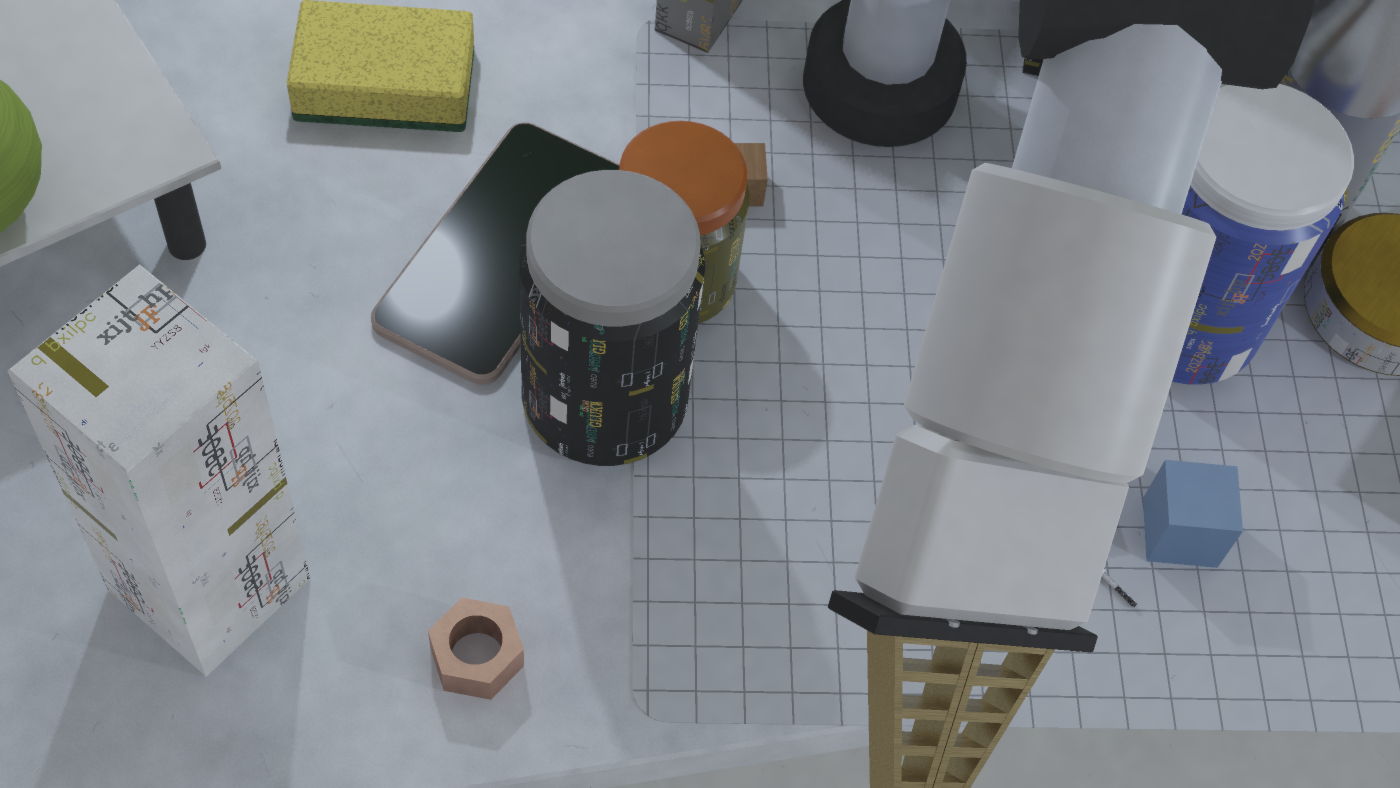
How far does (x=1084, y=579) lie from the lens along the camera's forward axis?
23.41 inches

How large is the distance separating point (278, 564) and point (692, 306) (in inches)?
8.65

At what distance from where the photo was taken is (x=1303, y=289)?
1.038 meters

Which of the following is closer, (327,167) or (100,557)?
(100,557)

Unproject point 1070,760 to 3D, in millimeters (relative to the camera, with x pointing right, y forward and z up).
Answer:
(296, 1551, -293)

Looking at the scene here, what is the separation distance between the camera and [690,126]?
94.4 centimetres

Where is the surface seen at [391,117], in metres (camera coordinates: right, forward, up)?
(-0.166, 1.042, 0.149)

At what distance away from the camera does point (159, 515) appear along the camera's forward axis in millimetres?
755

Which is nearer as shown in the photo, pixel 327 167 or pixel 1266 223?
pixel 1266 223

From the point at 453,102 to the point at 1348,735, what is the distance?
96.0 centimetres

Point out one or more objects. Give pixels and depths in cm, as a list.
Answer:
- jar [1259, 218]: 87.8 cm
- block [1192, 513]: 91.8 cm

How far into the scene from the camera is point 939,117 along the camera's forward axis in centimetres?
105.8

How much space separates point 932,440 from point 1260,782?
3.637ft

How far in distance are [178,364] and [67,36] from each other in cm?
29.3

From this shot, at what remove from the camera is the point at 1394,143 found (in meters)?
1.094

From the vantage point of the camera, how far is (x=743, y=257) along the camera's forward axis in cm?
102.3

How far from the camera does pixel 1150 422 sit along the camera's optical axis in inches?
22.00
